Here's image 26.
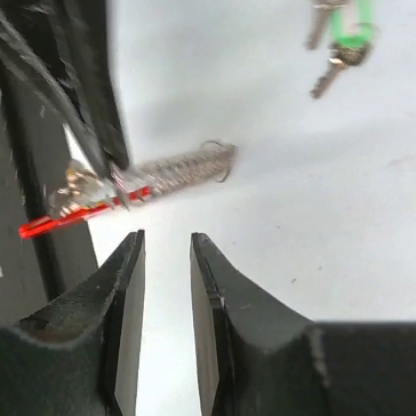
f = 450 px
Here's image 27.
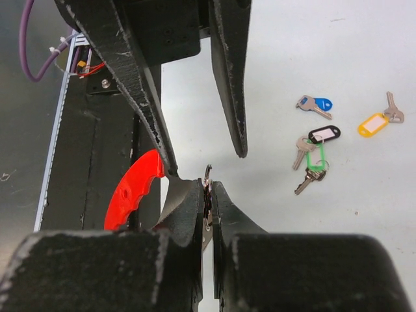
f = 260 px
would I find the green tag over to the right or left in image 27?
Right
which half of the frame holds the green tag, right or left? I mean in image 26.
Right
